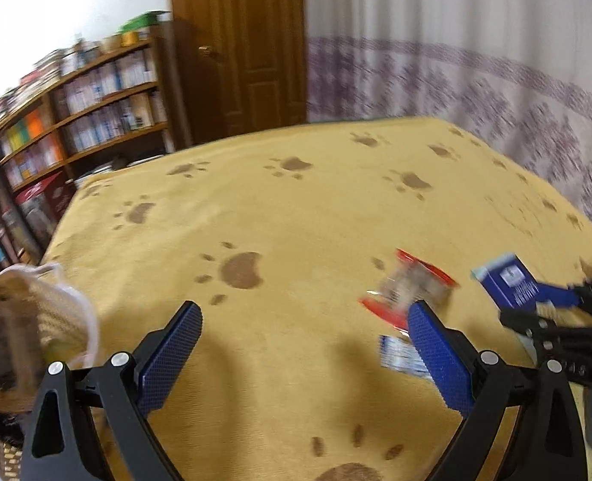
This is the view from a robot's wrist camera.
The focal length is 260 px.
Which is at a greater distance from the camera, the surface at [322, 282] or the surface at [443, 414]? surface at [322, 282]
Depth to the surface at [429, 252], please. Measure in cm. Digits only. 23.0
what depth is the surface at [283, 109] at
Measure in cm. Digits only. 156.7
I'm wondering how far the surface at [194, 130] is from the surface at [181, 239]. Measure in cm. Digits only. 155.5
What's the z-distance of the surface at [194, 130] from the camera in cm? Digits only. 152.7
